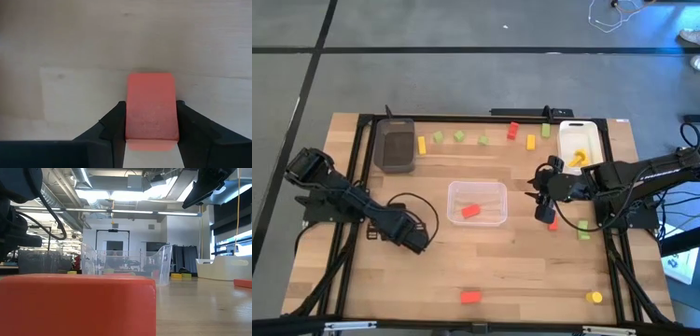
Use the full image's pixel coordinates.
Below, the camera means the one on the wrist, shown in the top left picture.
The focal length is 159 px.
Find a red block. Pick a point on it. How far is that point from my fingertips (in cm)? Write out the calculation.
Where the fingertips would meet: pixel (148, 108), depth: about 11.0 cm
Red block: pixel (151, 102), depth: about 9.1 cm
Forward = object depth - fingertip depth = 9.1 - 11.0 = -1.9 cm
Right of the fingertips: about 0.0 cm
Down from the fingertips: about -0.7 cm
Total distance = sqrt(forward^2 + right^2 + down^2) = sqrt((-1.9)^2 + 0.0^2 + (-0.7)^2) = 2.0 cm
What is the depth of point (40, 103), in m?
0.13
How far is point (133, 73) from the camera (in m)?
0.10
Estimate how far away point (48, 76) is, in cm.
11.9
